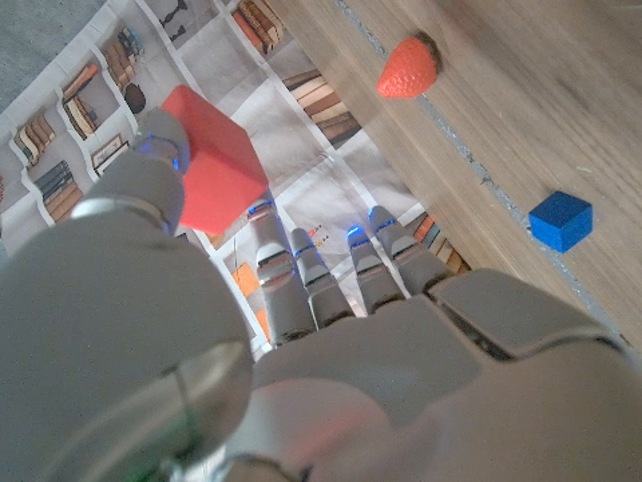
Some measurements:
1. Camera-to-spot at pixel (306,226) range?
59cm.
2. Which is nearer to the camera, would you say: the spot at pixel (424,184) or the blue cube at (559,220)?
The blue cube at (559,220).
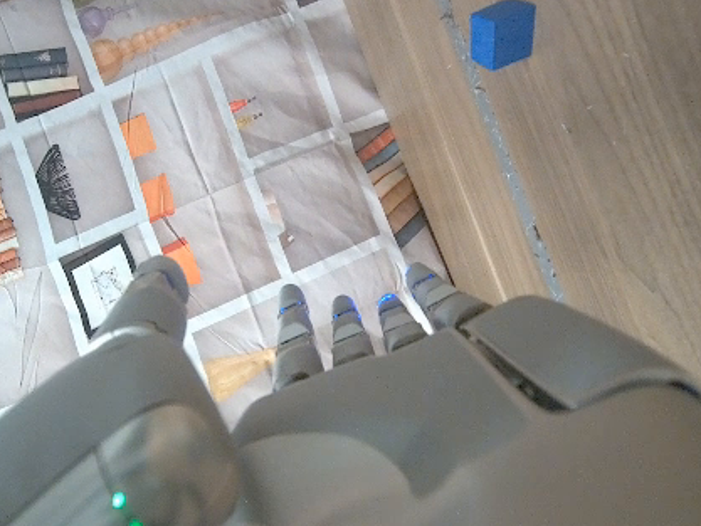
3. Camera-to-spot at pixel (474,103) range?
31cm.
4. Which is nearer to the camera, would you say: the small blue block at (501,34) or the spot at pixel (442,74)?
The small blue block at (501,34).
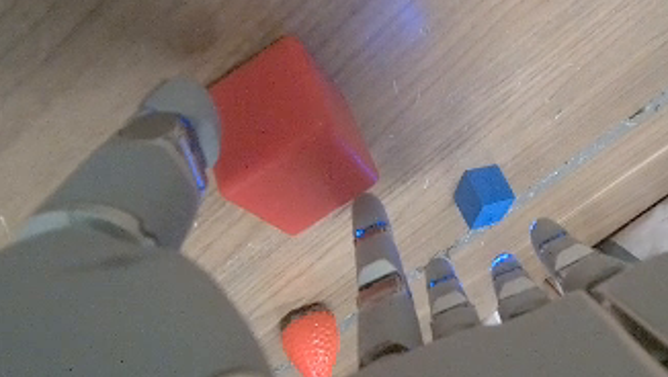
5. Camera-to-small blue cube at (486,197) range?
26cm.
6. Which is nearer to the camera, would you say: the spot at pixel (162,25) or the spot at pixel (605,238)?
The spot at pixel (162,25).
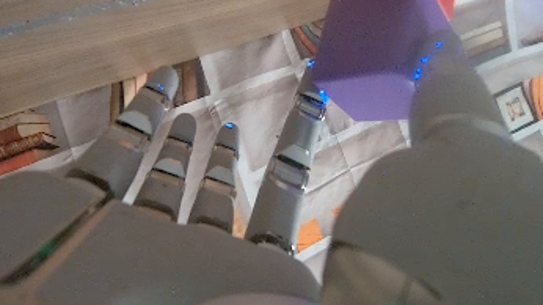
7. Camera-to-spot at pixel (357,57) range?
13cm.
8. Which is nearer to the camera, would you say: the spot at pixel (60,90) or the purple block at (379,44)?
The purple block at (379,44).
